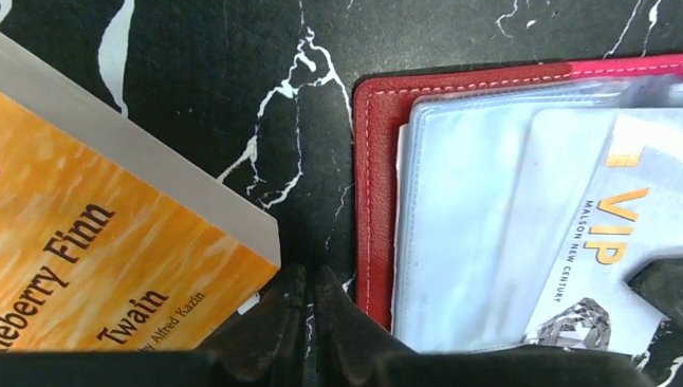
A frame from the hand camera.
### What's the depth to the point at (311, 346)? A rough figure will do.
17 cm

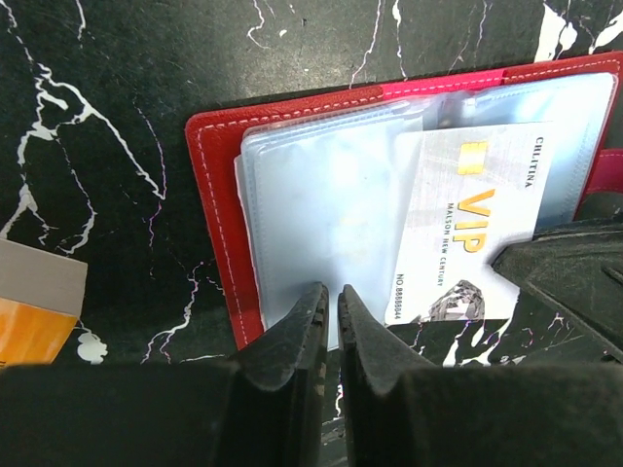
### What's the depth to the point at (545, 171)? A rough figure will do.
14 cm

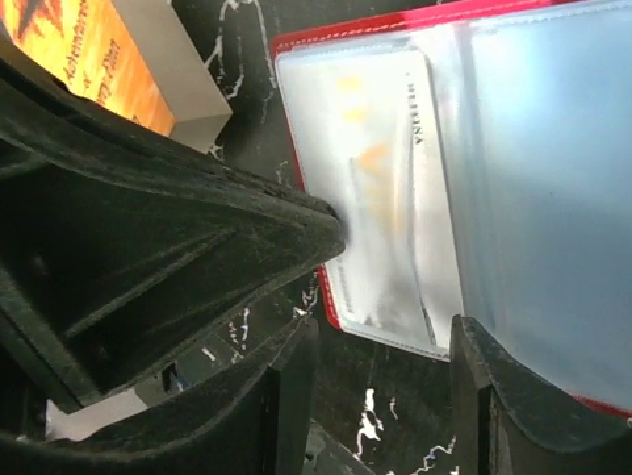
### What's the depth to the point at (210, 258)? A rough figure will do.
16 cm

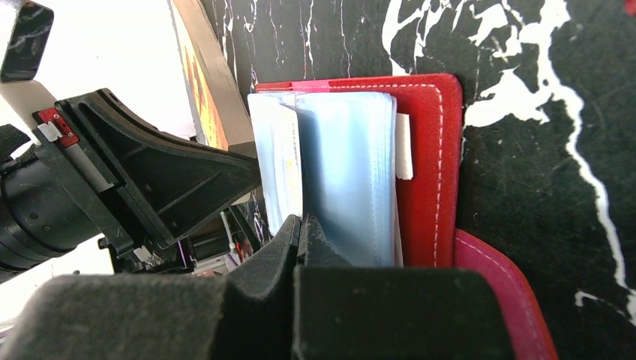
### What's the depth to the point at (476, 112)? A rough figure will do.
8 cm

